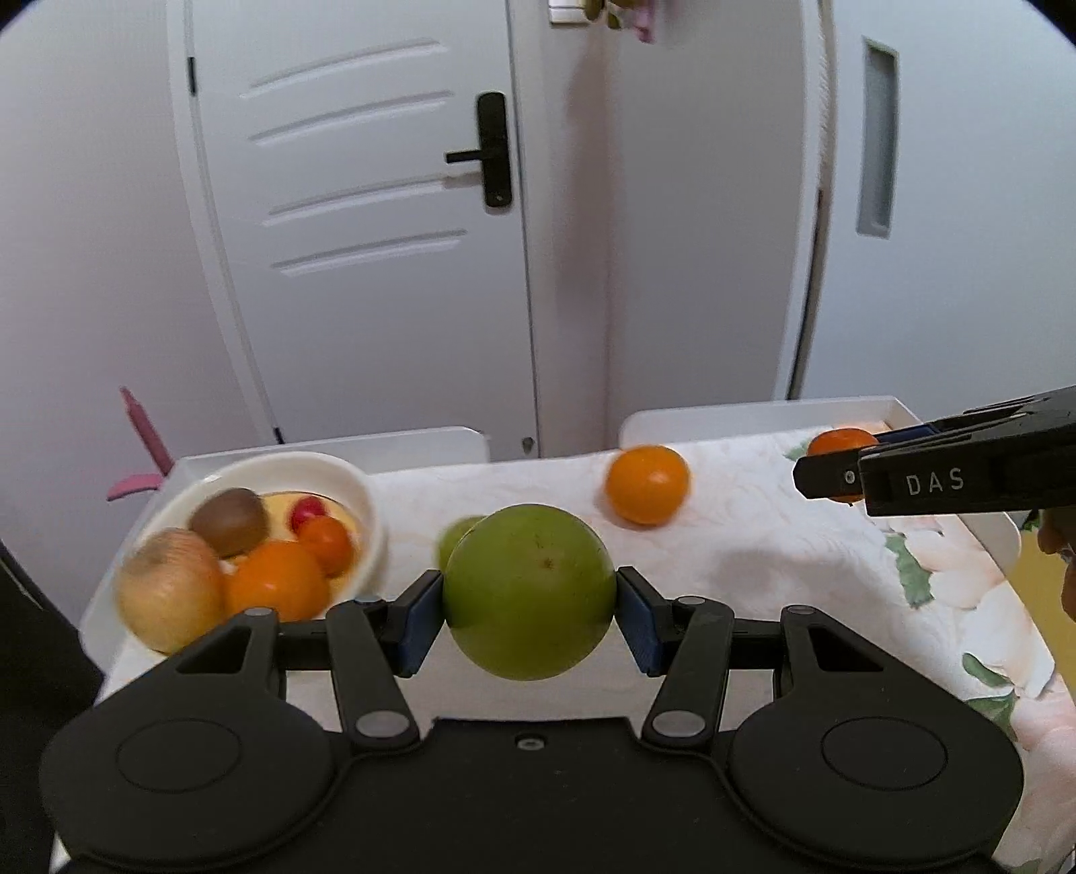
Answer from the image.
Out of the large green fruit and the white door, closest to the camera is the large green fruit.
The real-world width of the orange is close to 2.1 in.
Measured point to point, the white bowl @ (360,494) and the orange @ (647,483) are 7.6 in apart.
